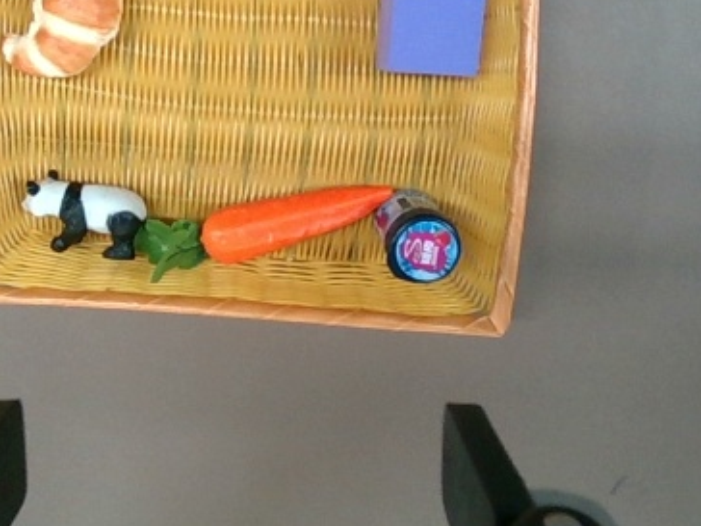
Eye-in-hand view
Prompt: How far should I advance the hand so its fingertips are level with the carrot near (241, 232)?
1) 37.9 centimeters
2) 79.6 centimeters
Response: 1

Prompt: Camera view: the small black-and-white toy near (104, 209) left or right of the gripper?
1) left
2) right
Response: 1

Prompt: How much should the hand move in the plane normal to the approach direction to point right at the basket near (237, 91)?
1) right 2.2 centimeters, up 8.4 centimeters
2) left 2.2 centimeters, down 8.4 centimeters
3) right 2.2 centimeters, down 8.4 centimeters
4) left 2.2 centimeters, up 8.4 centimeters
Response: 4

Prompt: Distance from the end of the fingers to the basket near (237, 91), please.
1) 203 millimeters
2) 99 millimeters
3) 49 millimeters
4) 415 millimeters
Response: 4

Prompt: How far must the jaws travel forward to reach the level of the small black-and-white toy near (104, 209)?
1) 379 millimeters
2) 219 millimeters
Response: 1

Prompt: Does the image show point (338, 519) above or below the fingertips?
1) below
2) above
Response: 1

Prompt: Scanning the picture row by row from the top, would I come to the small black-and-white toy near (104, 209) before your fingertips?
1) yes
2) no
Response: 1

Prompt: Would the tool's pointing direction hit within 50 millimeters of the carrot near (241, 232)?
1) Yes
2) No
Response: 1

